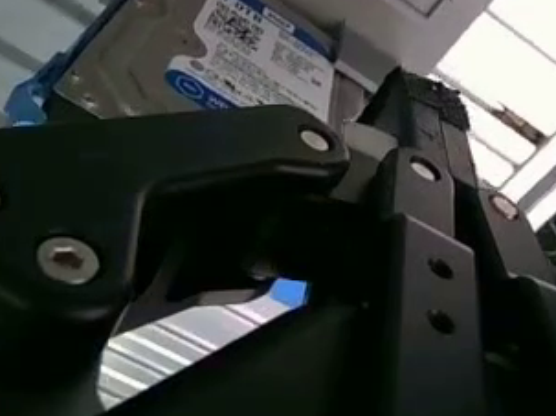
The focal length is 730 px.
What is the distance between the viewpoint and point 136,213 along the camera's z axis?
0.083 metres

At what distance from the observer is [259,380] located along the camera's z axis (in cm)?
7.6

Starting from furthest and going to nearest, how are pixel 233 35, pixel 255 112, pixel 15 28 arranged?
pixel 15 28 → pixel 233 35 → pixel 255 112

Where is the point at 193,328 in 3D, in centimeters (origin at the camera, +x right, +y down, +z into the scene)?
(-5.1, 7.5, 47.2)

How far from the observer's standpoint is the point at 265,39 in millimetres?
289

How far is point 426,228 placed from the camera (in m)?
0.098

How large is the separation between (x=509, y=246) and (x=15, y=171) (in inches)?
2.86

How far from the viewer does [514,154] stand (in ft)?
1.213

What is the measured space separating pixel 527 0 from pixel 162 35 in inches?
6.83

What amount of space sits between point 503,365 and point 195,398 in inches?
1.68

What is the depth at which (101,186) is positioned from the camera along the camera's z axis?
84 millimetres

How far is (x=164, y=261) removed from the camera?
0.324 ft

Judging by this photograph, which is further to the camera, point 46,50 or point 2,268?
point 46,50

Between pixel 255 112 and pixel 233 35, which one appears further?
pixel 233 35

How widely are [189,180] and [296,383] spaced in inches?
1.16

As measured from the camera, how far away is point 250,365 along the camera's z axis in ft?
0.252

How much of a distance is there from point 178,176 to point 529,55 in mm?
287

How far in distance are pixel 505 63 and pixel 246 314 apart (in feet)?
0.715

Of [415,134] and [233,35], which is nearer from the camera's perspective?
[415,134]

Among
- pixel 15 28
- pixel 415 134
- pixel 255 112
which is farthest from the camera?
pixel 15 28

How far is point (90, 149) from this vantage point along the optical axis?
0.290 feet

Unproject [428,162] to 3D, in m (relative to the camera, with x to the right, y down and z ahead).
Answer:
(0.026, -0.008, 0.122)

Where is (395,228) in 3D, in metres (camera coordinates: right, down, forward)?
(0.016, 0.003, 0.096)
